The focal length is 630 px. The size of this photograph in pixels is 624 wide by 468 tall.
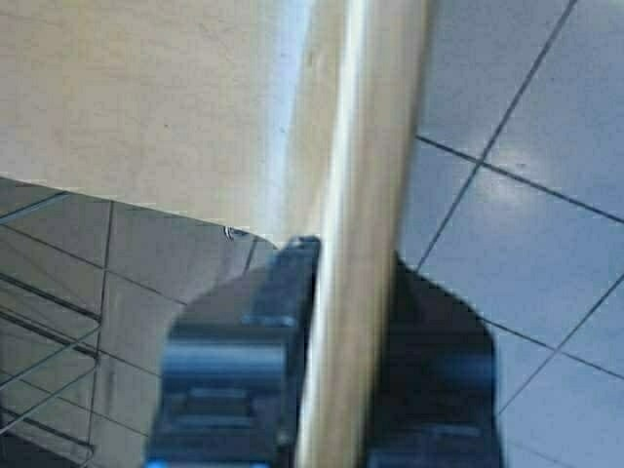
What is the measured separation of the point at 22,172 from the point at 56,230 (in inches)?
28.12

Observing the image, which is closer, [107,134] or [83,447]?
[107,134]

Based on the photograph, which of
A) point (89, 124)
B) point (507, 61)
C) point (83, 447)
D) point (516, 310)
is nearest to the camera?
point (89, 124)

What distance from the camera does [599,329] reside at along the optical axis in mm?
1091

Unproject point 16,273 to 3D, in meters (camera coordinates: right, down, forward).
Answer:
(-0.666, 0.115, 1.290)

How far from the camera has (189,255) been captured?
1.180 metres

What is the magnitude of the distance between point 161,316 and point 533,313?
0.729 meters

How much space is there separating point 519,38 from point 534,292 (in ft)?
1.475

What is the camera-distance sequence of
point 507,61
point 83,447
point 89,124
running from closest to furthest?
point 89,124, point 507,61, point 83,447

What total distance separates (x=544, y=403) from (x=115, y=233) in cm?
88.9

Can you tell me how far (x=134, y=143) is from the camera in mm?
492

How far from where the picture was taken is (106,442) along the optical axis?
62.53 inches

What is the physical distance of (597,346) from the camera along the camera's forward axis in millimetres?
1116

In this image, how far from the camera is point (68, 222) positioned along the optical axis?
1170 mm

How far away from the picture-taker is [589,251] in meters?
1.003

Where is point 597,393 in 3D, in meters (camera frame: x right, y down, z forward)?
(0.487, 0.332, 1.180)

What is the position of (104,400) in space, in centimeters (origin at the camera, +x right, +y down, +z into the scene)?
(-55.5, 43.3, 148.2)

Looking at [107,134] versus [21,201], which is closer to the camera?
[107,134]

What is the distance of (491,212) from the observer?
0.998 metres

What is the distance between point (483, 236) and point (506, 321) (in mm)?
193

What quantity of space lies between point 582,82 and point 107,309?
3.275 ft

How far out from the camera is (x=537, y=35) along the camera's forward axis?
828mm
